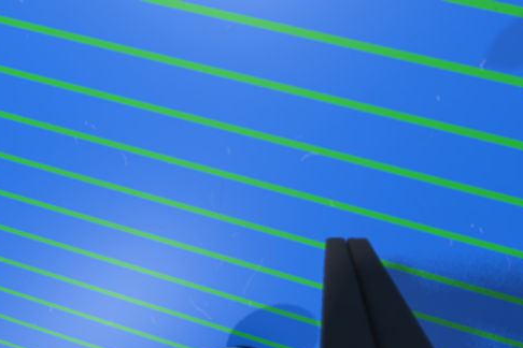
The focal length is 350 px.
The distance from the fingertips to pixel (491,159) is 8.5 cm.
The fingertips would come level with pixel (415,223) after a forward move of 5.0 cm.
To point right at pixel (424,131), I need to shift 4.0 cm to the right and 1.4 cm up.
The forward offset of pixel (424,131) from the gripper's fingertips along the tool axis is 5.8 cm.
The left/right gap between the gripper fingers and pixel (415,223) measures 4.2 cm to the right.
